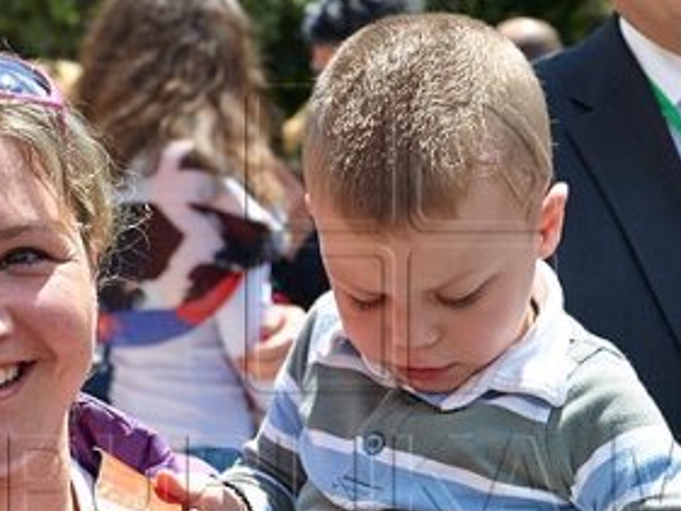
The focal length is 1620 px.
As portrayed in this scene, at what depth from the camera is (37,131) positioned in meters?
2.07

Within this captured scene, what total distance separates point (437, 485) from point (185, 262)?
2.22 metres

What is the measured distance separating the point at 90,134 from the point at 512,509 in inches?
30.5

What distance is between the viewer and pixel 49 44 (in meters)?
12.3

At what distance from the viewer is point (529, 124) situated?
7.19 ft

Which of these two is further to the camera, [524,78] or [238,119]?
[238,119]

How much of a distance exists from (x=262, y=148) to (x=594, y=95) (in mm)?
2107

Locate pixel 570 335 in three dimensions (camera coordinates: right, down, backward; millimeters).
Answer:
(312, 108, -2184)

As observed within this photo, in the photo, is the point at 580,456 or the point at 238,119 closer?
the point at 580,456

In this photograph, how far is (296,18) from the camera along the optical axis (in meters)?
13.3

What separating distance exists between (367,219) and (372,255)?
49 mm

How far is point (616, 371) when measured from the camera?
2126mm

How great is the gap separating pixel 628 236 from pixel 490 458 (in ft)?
2.05

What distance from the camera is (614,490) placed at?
1990 mm

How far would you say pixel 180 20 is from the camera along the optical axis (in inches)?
181

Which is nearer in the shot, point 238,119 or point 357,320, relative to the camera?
point 357,320

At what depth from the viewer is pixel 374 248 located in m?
2.09

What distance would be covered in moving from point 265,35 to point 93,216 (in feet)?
34.6

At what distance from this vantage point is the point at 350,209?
2.12 meters

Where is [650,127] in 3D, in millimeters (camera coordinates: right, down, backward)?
(508, -210, -2652)

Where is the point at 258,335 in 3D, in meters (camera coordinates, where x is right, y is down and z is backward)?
(-0.22, 0.21, -4.28)
